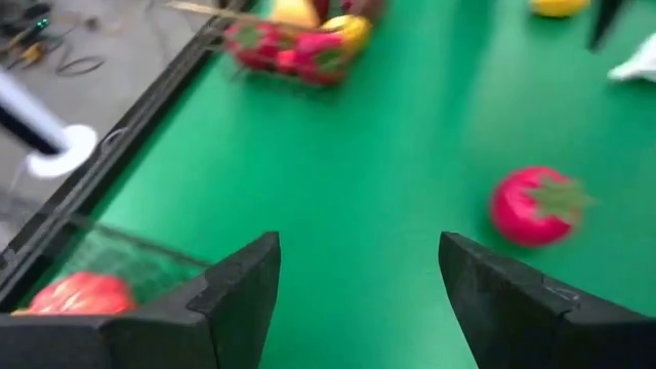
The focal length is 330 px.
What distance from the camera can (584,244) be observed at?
0.306 metres

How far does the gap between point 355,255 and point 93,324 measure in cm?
29.5

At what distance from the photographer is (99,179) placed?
14.82 inches

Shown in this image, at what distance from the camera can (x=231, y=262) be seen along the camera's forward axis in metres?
0.081

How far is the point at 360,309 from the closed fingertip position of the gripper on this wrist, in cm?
20.7

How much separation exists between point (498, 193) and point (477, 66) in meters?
0.228

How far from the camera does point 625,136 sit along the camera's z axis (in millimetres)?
363

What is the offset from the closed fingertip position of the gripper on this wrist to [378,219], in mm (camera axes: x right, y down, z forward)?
(38, 14, 229)

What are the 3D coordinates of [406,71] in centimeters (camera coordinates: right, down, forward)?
(10.2, -15.8, 44.8)

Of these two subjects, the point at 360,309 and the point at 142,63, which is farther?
the point at 142,63

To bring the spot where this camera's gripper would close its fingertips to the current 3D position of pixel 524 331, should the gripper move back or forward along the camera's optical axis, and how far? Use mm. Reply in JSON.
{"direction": "back", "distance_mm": 43}

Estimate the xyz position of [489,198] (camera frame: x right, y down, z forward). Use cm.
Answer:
(16.3, 1.1, 34.0)

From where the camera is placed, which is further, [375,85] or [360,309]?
[375,85]

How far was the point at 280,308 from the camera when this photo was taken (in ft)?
0.991

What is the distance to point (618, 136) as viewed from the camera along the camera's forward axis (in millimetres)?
364

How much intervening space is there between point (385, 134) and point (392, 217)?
10.9cm

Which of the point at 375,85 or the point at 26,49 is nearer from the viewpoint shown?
the point at 375,85

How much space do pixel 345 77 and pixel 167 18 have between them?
2250 millimetres

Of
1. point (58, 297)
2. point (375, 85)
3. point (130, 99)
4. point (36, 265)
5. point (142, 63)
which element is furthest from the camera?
point (142, 63)

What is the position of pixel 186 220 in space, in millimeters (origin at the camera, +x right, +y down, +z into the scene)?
(-157, 36, 358)

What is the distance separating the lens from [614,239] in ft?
1.004

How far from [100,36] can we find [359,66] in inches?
94.44

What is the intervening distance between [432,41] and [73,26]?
2714mm

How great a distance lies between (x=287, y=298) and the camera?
0.306 meters

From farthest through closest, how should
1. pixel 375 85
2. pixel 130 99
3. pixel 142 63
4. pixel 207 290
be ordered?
pixel 142 63, pixel 130 99, pixel 375 85, pixel 207 290

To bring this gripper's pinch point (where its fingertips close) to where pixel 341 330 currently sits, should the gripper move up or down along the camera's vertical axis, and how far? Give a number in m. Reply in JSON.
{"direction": "down", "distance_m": 0.105}

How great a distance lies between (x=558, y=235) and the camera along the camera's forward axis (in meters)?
0.264
